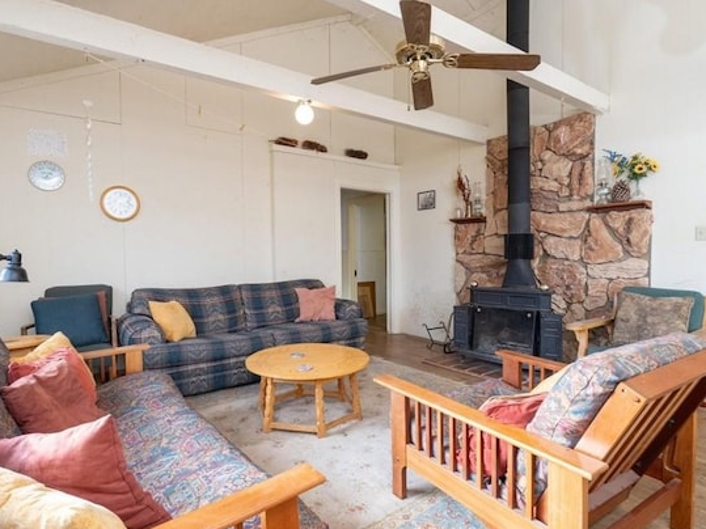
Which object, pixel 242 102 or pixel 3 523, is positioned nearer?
pixel 3 523

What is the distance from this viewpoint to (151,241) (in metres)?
3.86

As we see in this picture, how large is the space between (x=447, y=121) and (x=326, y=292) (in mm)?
2166

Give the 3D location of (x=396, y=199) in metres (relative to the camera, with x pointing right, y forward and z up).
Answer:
(0.59, 5.65, 0.90)

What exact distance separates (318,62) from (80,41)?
10.9 feet

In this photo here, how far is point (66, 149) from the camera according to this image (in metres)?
3.43

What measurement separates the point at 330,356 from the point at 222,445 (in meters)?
1.25

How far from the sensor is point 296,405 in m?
2.94

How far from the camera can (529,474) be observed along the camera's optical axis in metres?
1.23

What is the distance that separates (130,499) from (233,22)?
14.0 feet

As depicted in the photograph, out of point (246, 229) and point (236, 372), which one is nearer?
point (236, 372)

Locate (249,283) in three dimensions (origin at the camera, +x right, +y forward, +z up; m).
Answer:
(-1.16, 4.42, -0.21)

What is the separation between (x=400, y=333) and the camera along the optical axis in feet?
18.3

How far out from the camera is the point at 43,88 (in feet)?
10.9

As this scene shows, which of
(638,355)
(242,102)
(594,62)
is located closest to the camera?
(638,355)

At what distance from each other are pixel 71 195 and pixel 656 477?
4.42 metres

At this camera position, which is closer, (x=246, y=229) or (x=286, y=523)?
(x=286, y=523)

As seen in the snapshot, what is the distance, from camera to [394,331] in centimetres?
559

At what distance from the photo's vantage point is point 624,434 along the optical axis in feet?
3.69

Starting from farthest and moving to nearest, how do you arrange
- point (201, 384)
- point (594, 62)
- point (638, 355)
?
point (594, 62), point (201, 384), point (638, 355)

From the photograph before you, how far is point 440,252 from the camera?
5145 millimetres

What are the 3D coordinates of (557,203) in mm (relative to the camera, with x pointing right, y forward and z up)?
(1953, 3973, 584)

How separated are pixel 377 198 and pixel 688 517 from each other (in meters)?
5.66
